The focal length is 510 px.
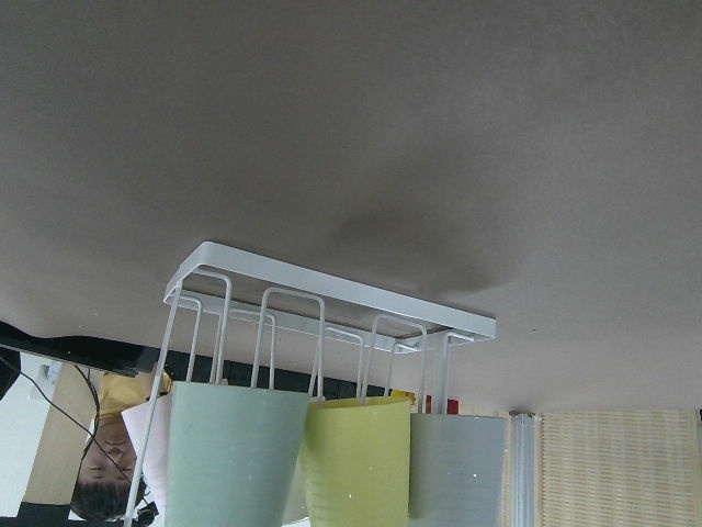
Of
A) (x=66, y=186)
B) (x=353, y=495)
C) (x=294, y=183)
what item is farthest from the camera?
(x=353, y=495)

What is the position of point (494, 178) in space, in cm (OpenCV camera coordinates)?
(5.5, -3.4, 19.5)

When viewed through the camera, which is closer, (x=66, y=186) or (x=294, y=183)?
(x=294, y=183)

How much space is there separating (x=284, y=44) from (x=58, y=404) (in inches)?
49.97

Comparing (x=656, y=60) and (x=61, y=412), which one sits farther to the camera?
(x=61, y=412)

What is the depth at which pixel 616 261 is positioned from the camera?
258mm

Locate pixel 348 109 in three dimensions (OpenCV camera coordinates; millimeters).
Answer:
(-1, -51, 165)

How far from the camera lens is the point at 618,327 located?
0.371 meters

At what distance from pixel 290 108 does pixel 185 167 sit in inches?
2.68

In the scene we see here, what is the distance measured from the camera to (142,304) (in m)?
0.472

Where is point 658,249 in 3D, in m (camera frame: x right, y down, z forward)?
(0.144, -0.008, 0.238)

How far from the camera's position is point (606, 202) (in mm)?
203

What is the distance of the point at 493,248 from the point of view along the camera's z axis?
258 millimetres

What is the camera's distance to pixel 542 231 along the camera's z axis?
9.18 inches

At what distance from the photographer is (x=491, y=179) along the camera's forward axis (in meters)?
0.196

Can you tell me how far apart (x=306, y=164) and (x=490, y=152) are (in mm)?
70

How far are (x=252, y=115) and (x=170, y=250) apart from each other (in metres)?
0.169

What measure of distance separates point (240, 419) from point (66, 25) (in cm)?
17.7

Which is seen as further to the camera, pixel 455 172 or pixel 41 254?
pixel 41 254

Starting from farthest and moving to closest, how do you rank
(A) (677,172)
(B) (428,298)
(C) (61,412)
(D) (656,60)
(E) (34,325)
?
(C) (61,412), (E) (34,325), (B) (428,298), (A) (677,172), (D) (656,60)

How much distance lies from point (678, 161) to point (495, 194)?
0.063 meters

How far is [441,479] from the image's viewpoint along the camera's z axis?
30.9 centimetres

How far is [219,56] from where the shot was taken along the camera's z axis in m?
0.148
